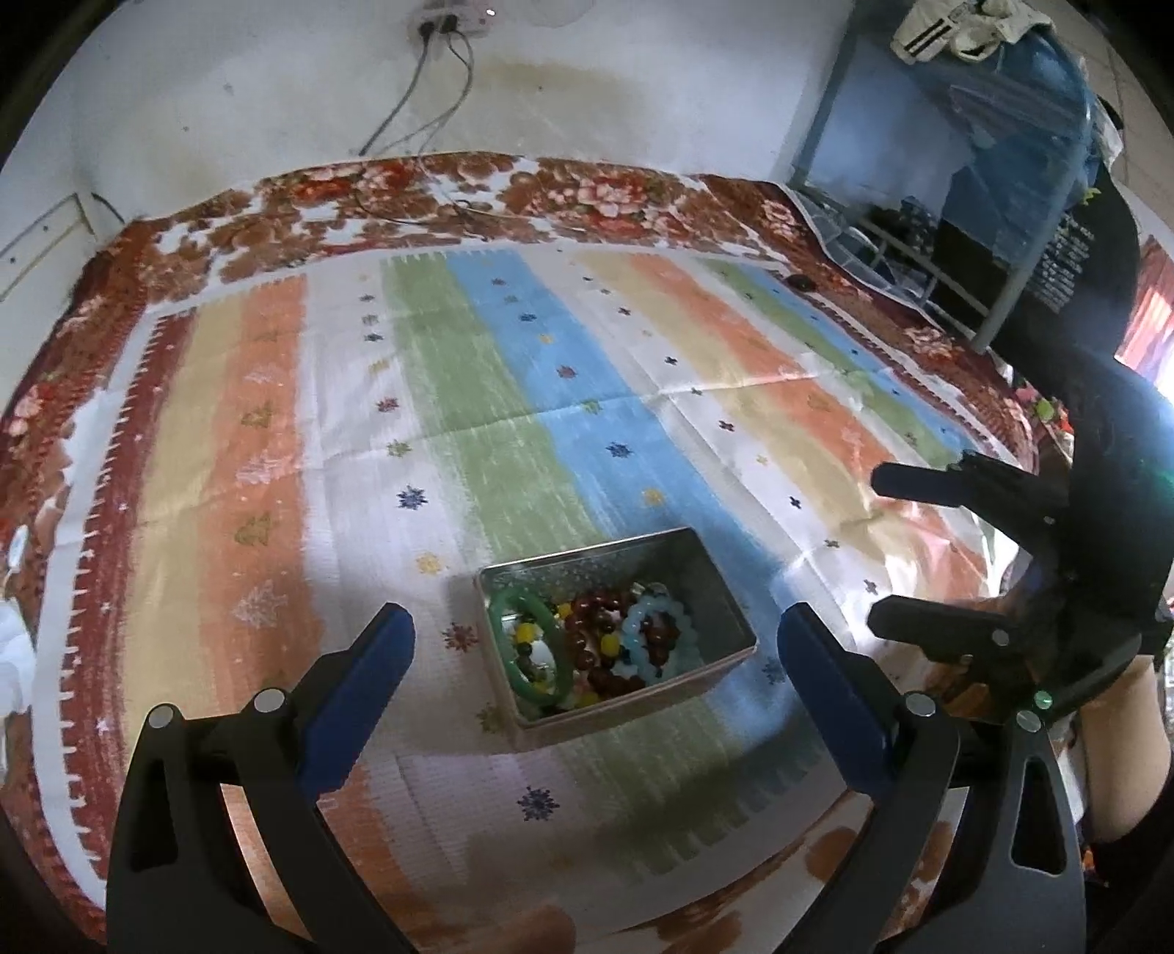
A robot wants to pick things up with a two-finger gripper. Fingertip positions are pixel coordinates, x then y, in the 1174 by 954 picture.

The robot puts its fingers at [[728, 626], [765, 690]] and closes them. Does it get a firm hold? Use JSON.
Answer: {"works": false, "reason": "finger_hits_object"}

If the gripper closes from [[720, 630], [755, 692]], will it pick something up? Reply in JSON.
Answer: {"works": false, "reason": "finger_hits_object"}

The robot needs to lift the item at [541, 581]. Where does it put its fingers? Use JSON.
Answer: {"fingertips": [[670, 669], [682, 707]]}

